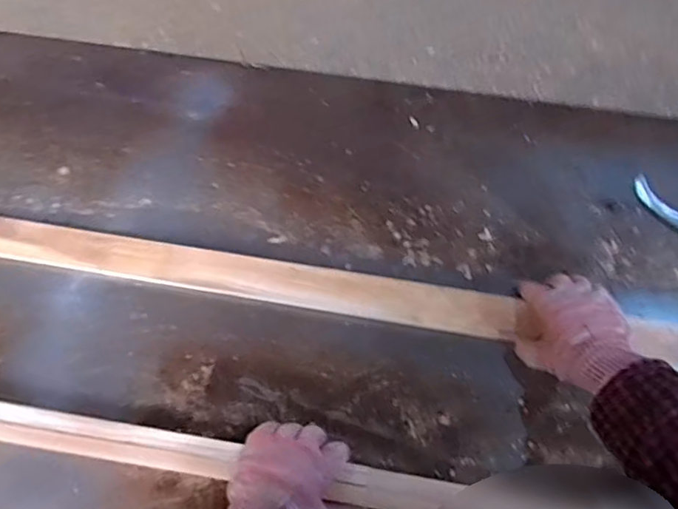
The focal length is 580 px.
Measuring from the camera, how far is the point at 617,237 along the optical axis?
0.678m

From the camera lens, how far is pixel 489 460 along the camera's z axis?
0.620 m

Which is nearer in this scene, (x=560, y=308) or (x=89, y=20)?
(x=560, y=308)

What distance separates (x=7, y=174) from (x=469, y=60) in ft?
3.631

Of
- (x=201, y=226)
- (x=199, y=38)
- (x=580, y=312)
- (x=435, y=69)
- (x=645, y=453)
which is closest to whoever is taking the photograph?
(x=645, y=453)

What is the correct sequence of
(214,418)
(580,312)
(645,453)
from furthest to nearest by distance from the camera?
(214,418) → (580,312) → (645,453)

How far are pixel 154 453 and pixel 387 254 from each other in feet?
1.093

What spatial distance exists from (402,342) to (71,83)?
1.878 feet

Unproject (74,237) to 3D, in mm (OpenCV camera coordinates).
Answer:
(-322, -21, 727)

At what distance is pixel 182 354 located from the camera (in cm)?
68.2

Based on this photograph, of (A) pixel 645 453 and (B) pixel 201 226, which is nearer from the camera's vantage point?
(A) pixel 645 453

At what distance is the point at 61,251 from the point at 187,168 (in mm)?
180

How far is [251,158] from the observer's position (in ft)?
2.492

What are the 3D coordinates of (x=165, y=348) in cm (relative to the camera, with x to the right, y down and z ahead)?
(-19.9, 10.8, 68.2)

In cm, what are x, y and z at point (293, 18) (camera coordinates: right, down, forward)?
(-12.4, -64.4, 160.3)

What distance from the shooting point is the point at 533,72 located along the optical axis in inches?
55.66

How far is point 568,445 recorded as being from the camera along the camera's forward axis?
61.6 cm

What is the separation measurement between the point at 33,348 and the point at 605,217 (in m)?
0.688

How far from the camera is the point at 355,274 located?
2.238 feet

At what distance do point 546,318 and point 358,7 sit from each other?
3.968 ft

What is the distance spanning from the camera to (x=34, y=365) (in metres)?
0.682

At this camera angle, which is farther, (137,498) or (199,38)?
(199,38)

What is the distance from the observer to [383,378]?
65.6 cm
